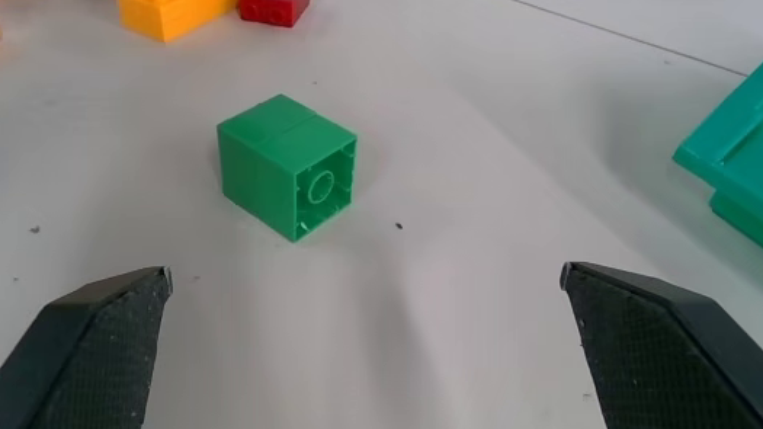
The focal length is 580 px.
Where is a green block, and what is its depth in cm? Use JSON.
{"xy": [285, 157], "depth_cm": 18.5}
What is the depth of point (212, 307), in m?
0.177
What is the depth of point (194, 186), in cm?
21.8
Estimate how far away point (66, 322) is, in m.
0.072
